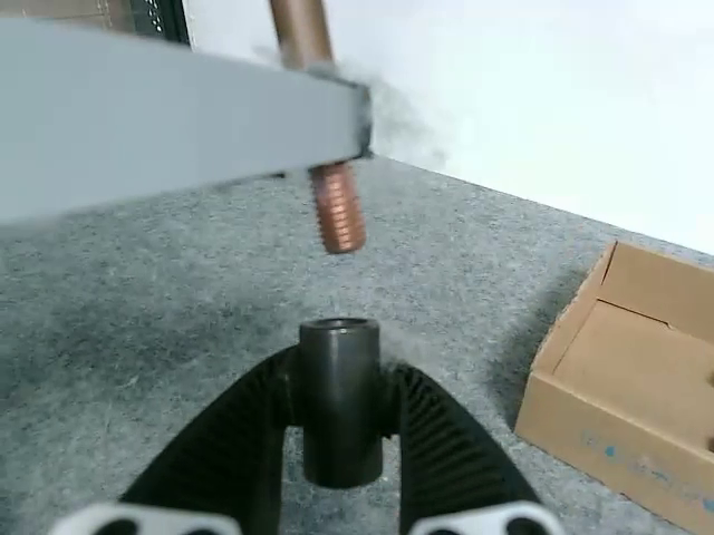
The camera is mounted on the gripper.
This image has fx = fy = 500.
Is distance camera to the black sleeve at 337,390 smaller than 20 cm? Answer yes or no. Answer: Yes
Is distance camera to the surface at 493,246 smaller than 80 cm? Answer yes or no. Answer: Yes
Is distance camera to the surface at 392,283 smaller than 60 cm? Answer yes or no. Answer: Yes
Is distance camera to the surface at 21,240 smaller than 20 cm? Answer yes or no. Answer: No
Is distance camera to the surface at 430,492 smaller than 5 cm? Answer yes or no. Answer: No
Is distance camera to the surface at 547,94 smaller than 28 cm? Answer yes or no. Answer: No
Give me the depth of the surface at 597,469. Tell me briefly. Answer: Around 25.6 cm.
